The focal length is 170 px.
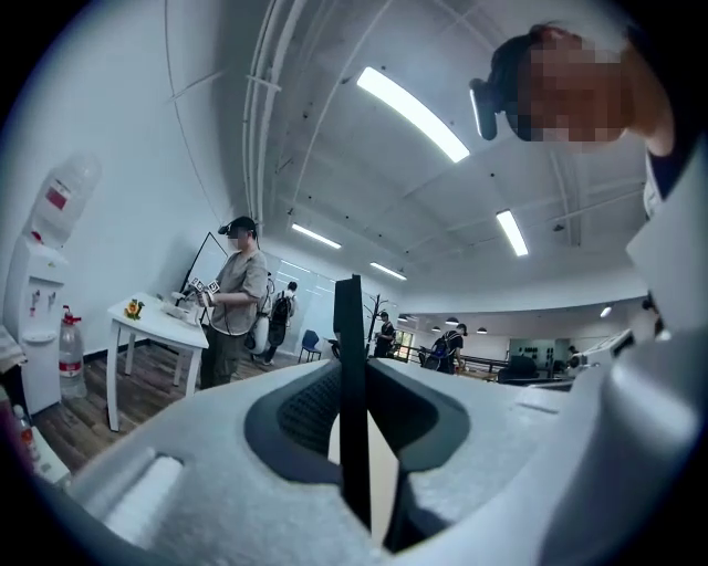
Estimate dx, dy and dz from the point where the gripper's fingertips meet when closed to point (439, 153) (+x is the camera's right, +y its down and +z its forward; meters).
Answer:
(1.301, -1.988, 1.922)

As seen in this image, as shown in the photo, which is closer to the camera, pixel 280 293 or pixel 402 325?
pixel 280 293

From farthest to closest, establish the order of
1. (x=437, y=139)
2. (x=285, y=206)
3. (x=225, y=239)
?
(x=285, y=206) > (x=225, y=239) > (x=437, y=139)

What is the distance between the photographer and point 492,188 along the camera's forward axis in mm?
2161

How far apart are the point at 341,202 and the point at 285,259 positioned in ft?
7.15

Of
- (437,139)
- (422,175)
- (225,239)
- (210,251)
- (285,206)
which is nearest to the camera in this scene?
(437,139)

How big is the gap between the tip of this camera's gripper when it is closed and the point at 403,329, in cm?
619.9

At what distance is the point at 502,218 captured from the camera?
1.71 meters

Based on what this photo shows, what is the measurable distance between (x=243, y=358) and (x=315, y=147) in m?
3.99

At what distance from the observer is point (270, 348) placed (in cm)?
282.4

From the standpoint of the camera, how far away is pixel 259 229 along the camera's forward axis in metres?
3.71

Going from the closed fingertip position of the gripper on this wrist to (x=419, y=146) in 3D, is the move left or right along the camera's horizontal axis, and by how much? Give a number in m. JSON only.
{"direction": "right", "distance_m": 0.990}

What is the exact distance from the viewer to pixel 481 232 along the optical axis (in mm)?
3250

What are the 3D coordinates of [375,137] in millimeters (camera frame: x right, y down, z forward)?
(331, -2185, 2108)

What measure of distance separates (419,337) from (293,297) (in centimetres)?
470.0

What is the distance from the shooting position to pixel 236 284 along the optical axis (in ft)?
3.56

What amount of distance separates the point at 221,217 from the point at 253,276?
2503 mm

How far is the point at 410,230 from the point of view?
13.327 feet

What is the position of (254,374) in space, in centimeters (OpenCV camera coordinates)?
(-149.6, 144.0, 211.2)

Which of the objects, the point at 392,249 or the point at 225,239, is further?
the point at 392,249

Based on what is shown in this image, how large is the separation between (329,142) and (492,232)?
3.87 meters

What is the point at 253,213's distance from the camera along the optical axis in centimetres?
306.0

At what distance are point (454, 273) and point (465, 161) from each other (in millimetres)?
3513

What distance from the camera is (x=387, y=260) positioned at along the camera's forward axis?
547.9cm

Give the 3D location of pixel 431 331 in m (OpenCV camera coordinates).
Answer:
(2.951, 1.970, 5.852)

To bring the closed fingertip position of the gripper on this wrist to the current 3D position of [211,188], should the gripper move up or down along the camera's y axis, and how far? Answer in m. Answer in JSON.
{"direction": "up", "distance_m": 1.367}
